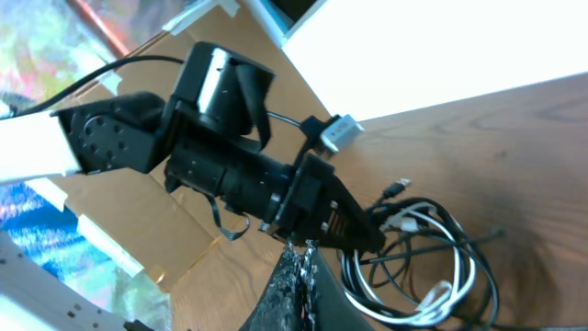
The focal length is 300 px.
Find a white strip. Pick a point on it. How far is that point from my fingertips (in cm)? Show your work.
Where the fingertips would meet: pixel (290, 273), depth ≈ 9.5 cm
White strip: pixel (88, 229), depth ≈ 83.8 cm
Forward = object depth − fingertip depth = 83.8 − 9.5 = 74.3 cm
Right of the fingertips ≈ -57.5 cm
Down from the fingertips ≈ 15.0 cm
Total distance = √(forward² + right² + down²) = √(74.3² + (-57.5)² + 15.0²) = 95.1 cm
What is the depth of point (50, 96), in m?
0.80
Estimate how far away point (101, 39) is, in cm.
84.5
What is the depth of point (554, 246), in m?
0.29
